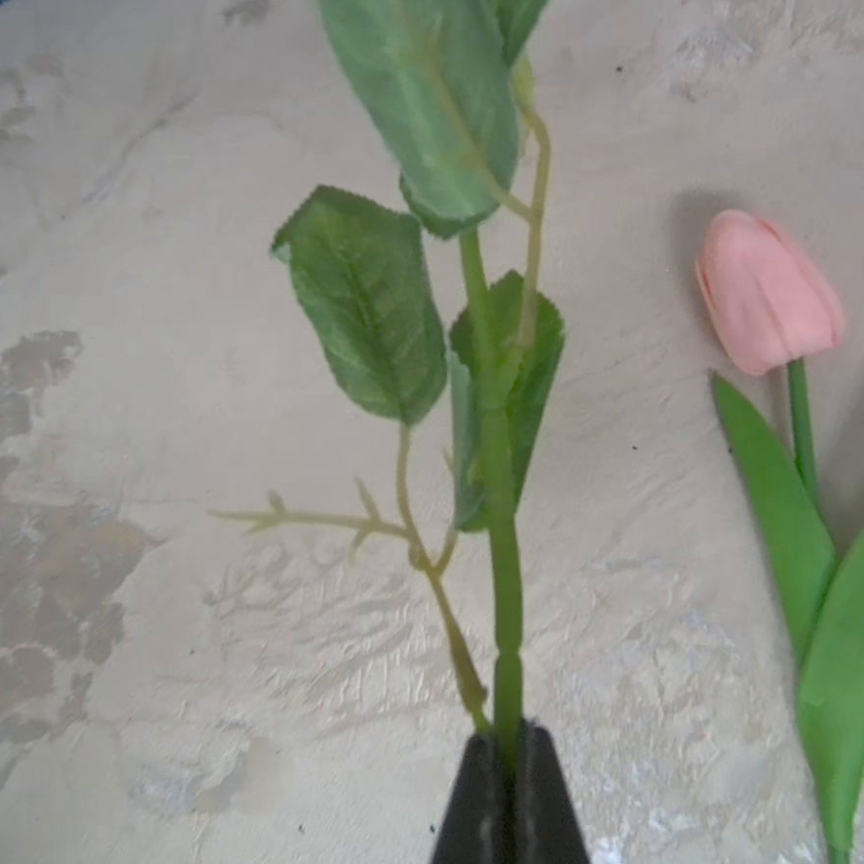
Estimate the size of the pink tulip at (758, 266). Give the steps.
Real size ≈ 4.2 cm
Edge pixels: (738, 211), (793, 359)
Apparent size = √((793 − 738)² + (359 − 211)²) = 158 px
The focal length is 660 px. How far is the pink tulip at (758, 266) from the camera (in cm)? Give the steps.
Depth = focal length × real size ÷ apparent size = 660 × 4.2 ÷ 158 = 17.5 cm
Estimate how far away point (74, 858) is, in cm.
21.8
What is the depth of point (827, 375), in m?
0.203
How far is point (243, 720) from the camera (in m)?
0.217
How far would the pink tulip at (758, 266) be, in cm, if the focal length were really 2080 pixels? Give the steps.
Depth = focal length × real size ÷ apparent size = 2080 × 4.2 ÷ 158 = 55.3 cm
